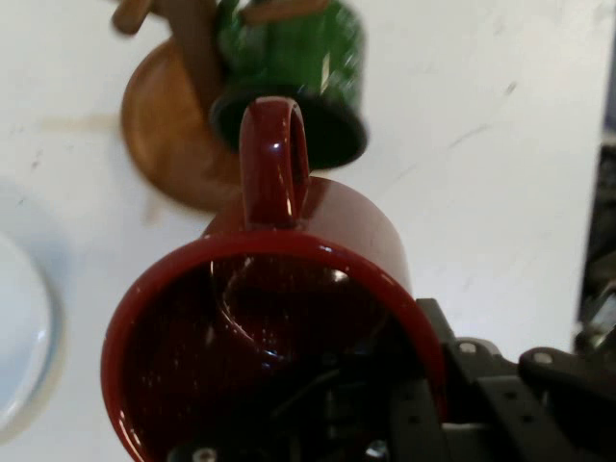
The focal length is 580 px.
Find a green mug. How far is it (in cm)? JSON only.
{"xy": [294, 48], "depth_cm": 29.9}
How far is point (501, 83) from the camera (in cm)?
43.9
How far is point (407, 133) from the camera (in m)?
0.431
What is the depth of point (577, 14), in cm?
45.1
